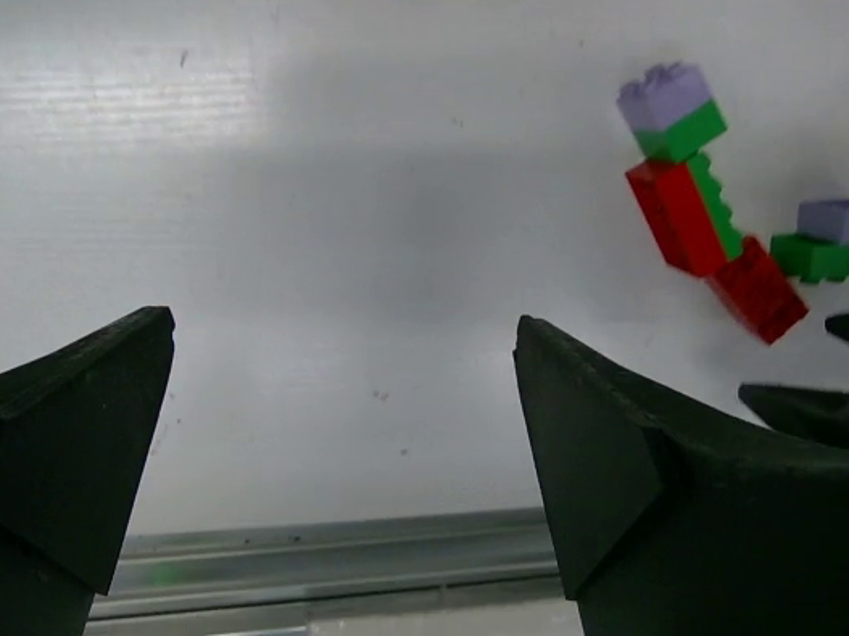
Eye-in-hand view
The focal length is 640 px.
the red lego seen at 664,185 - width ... 0.031 m
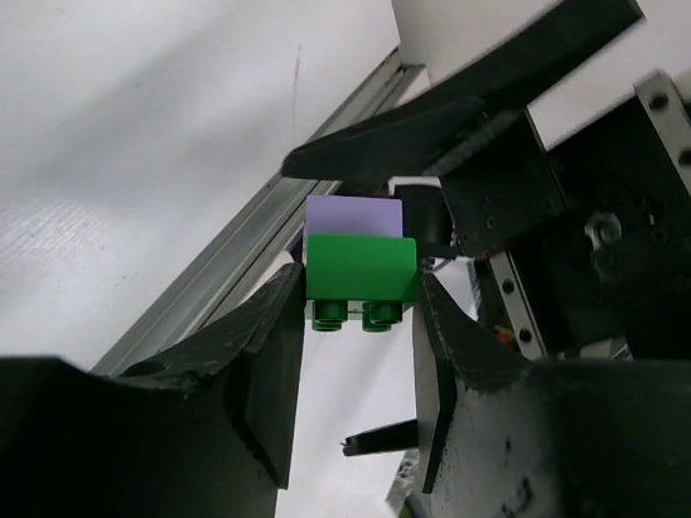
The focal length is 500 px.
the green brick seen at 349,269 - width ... 0.019 m
